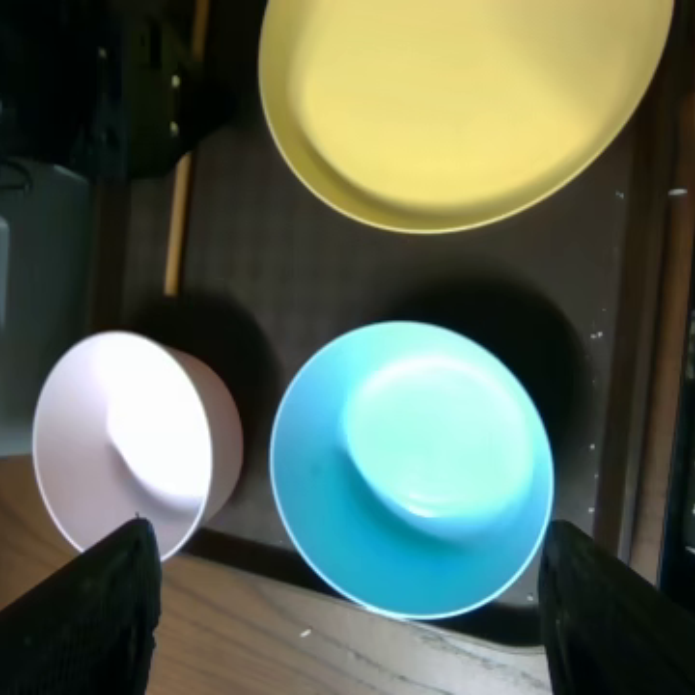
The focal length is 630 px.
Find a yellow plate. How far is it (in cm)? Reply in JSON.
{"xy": [448, 105], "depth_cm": 28.9}
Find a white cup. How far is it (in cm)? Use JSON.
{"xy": [139, 437], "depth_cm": 36.2}
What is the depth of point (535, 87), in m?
0.272
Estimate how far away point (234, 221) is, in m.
0.342
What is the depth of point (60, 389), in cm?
33.5
